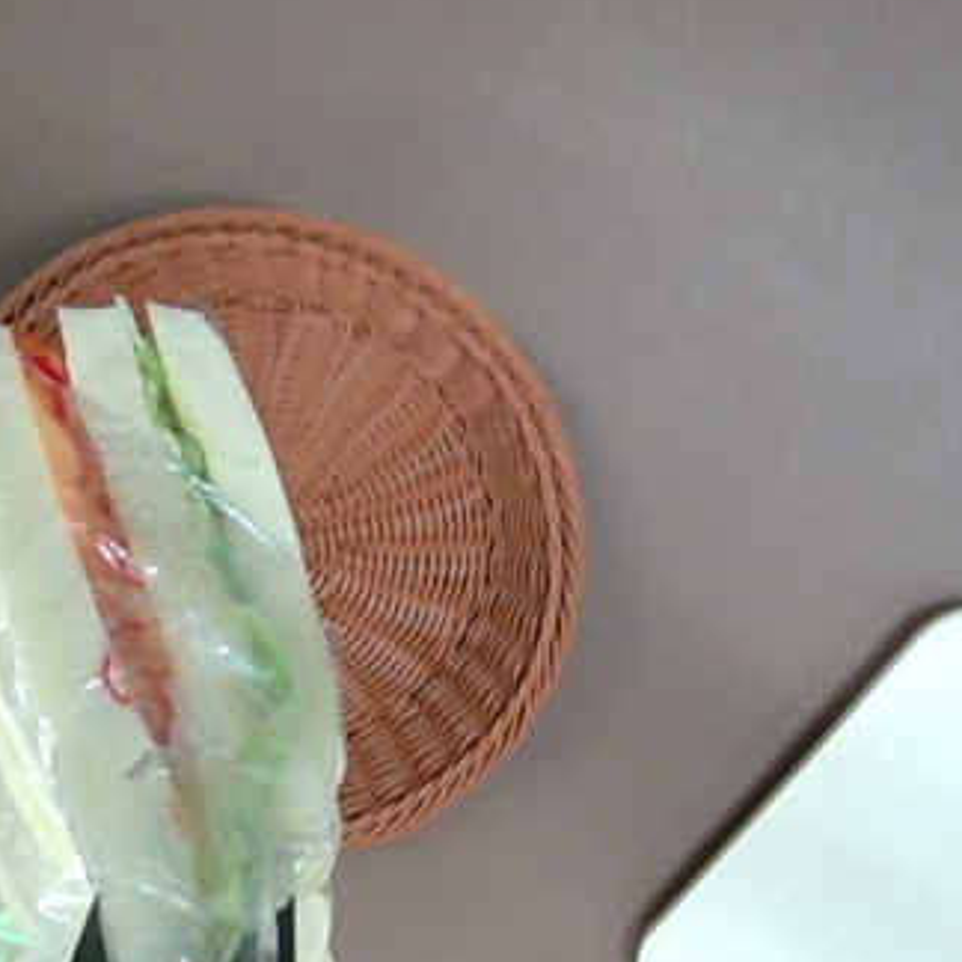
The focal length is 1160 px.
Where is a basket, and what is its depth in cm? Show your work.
Location: (414, 429)
Edges: (174, 213), (525, 732)
Span in pixels = √((525 - 174)² + (732 - 213)²) = 627 px
Physical span ≈ 26.9 cm
Depth = focal length × physical span / span in pixels = 1160 × 26.9 / 627 = 49.8 cm
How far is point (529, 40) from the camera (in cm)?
48.3
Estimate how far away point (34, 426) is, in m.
0.167
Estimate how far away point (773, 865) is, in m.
0.587
